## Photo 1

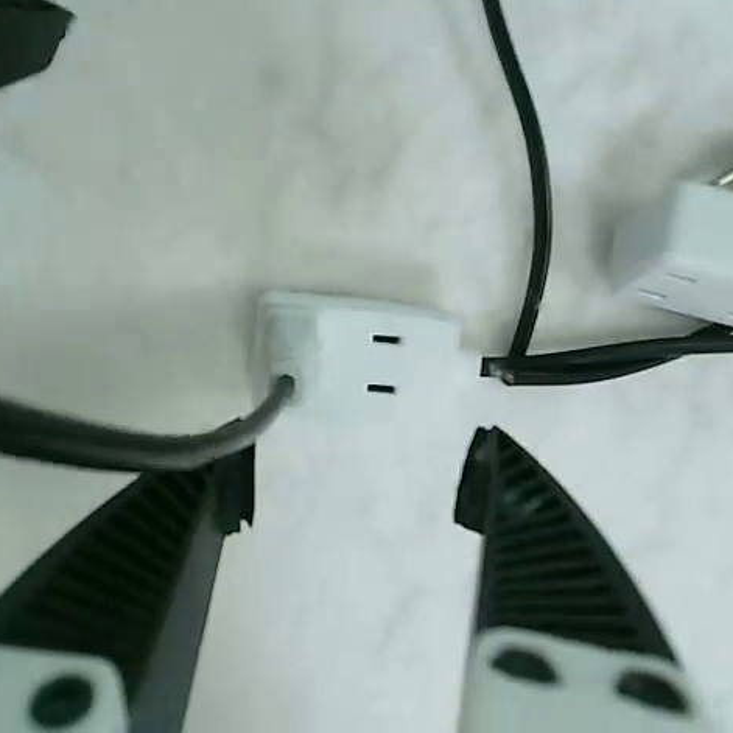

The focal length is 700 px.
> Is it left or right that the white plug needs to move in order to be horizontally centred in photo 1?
left
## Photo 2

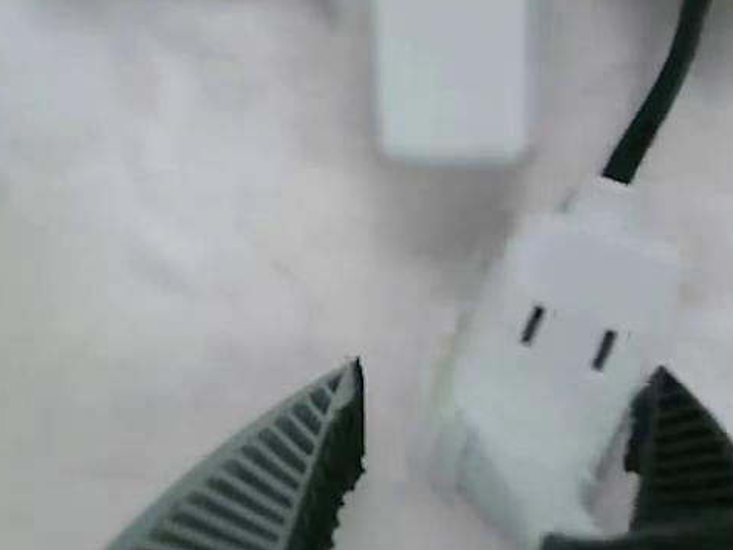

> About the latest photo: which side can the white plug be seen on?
right
